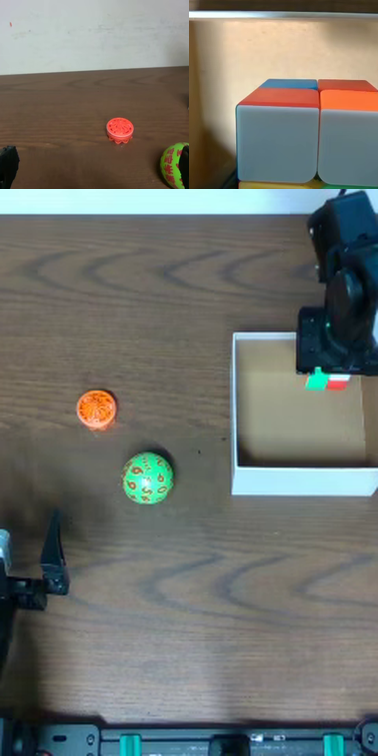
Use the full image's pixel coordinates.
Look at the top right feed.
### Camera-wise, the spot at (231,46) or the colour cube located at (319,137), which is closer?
the colour cube located at (319,137)

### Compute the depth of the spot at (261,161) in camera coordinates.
0.077 metres or so.

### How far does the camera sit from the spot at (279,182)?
I'd estimate 0.078 metres.

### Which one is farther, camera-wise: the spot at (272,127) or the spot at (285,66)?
The spot at (285,66) is the farther one.

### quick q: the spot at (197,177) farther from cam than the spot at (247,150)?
Yes.

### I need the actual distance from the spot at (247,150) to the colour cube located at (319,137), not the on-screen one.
roughly 0.023 metres

